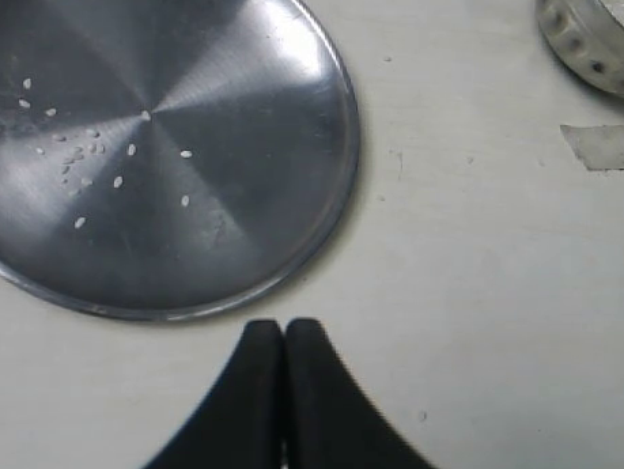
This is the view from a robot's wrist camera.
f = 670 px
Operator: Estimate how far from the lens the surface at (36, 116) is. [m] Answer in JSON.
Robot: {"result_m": 0.283}
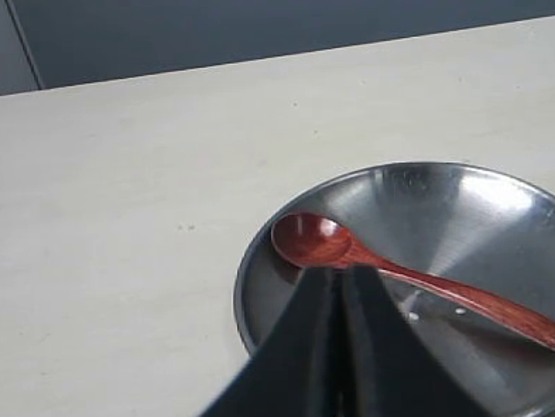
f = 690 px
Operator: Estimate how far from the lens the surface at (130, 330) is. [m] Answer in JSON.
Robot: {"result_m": 0.395}
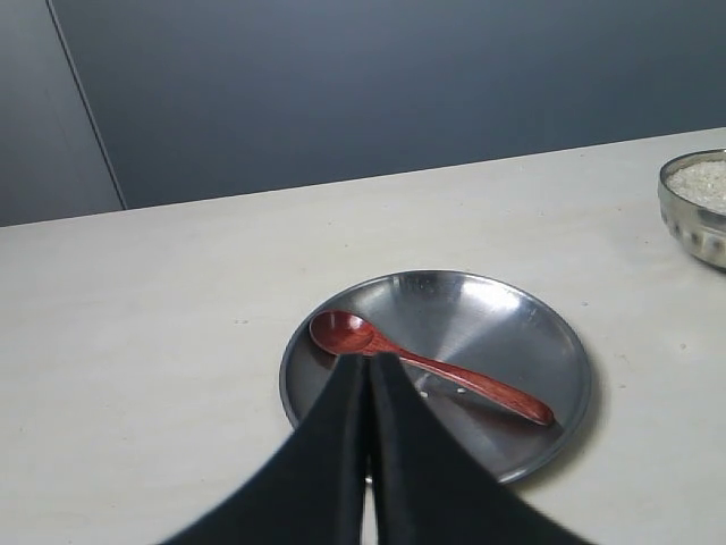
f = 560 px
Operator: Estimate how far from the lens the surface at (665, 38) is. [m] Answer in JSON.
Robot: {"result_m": 0.836}
